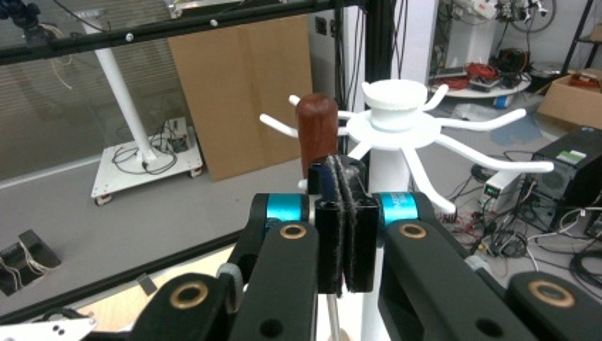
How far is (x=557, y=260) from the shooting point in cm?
126.1

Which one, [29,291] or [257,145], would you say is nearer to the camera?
[29,291]

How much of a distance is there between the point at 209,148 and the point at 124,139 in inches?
37.95

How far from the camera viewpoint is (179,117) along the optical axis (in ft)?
7.751

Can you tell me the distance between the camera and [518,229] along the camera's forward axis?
4.569 feet

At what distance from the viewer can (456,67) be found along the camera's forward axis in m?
2.572

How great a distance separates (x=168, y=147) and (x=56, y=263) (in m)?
0.949

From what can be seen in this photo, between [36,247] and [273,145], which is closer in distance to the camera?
[36,247]

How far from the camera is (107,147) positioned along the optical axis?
233.6cm

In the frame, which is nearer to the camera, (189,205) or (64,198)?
(189,205)

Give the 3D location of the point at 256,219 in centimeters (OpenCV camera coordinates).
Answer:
(-1.2, 1.4, 8.5)

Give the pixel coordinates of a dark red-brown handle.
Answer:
(317, 131)

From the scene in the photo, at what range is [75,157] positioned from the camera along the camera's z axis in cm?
227.9

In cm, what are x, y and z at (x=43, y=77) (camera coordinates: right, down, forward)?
(-167.2, -59.5, 198.3)

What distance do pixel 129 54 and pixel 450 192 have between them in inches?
85.63

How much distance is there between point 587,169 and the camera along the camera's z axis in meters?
1.214

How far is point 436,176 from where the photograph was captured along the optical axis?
1809 millimetres

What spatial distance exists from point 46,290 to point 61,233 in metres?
0.396
